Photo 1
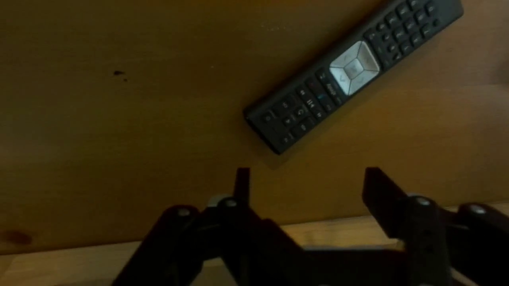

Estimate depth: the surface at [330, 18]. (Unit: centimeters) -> 24.0 cm
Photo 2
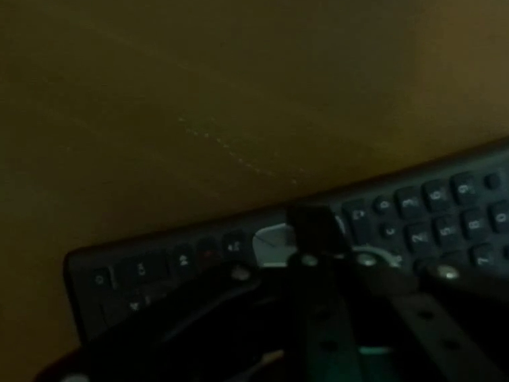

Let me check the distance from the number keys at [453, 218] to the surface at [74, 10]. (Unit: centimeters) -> 17.7 cm
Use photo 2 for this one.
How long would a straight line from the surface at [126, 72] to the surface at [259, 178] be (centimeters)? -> 7.4 cm
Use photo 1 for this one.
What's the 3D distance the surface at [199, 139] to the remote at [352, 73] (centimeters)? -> 14.4 cm
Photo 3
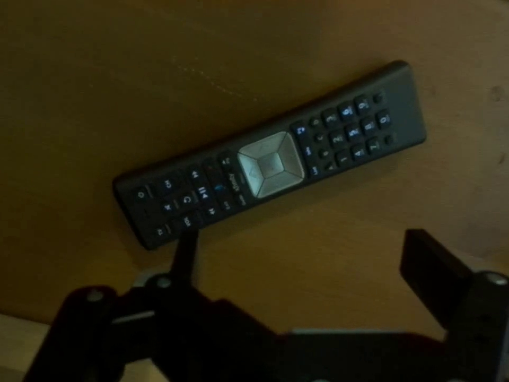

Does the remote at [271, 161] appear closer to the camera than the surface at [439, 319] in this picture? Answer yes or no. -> no
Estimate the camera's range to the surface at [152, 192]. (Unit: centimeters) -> 23.1 cm
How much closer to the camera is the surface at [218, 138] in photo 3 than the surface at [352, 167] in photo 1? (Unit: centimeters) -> 5.9 cm
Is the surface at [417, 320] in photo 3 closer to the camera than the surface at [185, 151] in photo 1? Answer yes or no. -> no
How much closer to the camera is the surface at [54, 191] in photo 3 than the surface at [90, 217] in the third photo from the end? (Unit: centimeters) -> 4.0 cm
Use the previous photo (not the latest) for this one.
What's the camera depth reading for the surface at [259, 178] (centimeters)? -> 21.0 cm
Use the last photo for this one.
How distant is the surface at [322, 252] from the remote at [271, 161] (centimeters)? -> 9.1 cm
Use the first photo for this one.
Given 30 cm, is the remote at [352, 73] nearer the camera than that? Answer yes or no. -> yes
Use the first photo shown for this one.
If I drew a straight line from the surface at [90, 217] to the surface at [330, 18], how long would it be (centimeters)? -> 28.8 cm
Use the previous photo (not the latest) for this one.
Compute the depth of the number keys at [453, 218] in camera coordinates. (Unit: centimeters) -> 18.0 cm
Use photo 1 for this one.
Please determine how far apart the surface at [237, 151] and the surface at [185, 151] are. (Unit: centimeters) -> 4.8 cm
